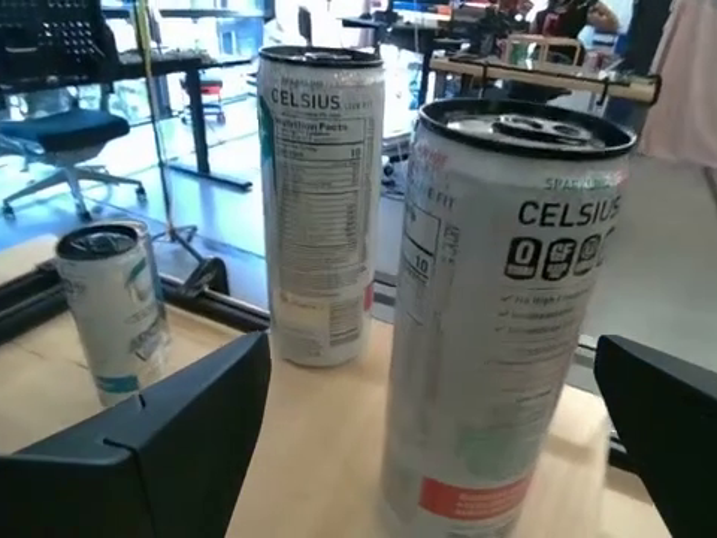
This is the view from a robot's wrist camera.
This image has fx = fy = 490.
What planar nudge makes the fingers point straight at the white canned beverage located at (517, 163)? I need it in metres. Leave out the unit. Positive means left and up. -0.015, 0.040
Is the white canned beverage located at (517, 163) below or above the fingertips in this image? above
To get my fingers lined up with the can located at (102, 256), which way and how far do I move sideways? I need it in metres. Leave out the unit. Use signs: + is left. 0.220
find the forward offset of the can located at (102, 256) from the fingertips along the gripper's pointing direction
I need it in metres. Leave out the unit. 0.223
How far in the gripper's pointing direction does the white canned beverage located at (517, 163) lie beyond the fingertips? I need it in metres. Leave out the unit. 0.012
